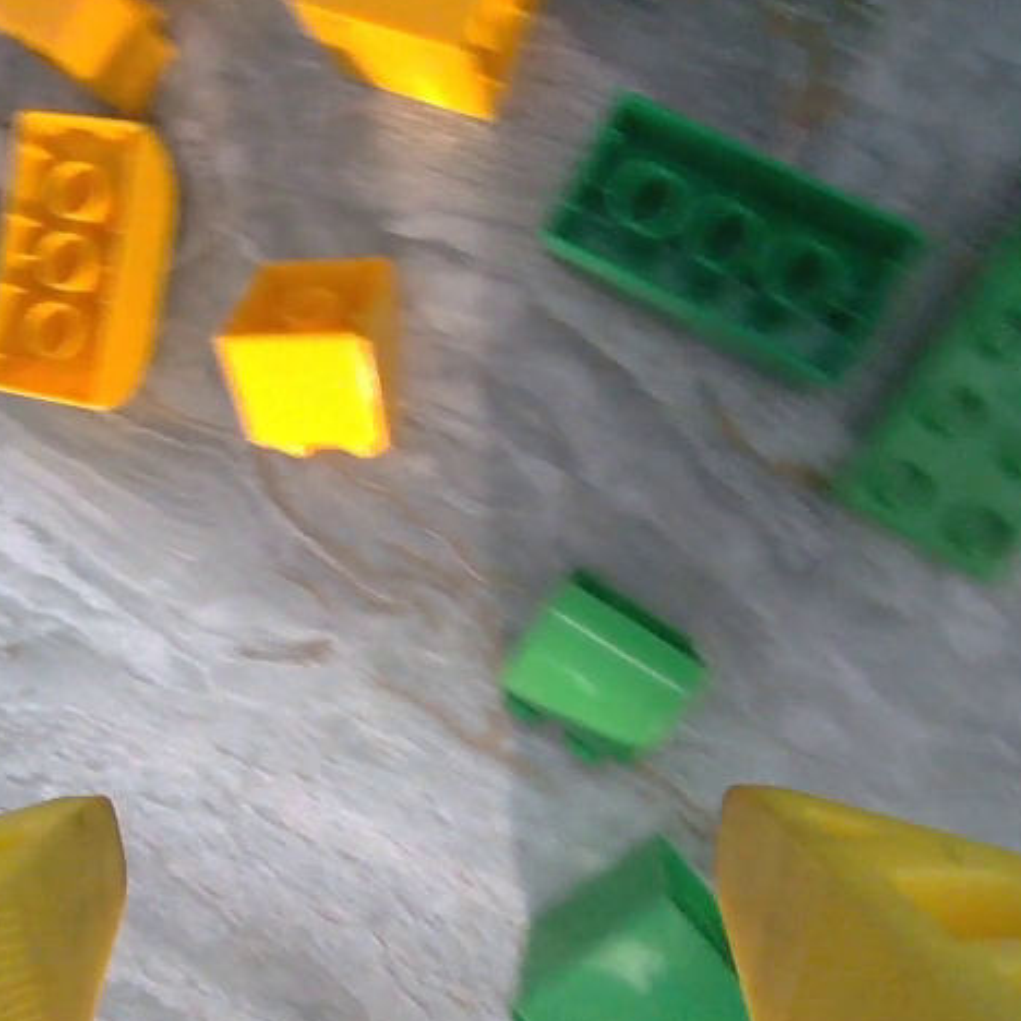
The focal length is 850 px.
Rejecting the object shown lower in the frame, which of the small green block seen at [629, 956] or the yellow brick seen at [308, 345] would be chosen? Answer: the yellow brick
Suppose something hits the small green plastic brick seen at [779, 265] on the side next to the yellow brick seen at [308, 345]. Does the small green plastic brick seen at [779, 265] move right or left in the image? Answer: right
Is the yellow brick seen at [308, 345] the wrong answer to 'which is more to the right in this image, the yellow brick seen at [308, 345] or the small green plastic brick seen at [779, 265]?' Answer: yes
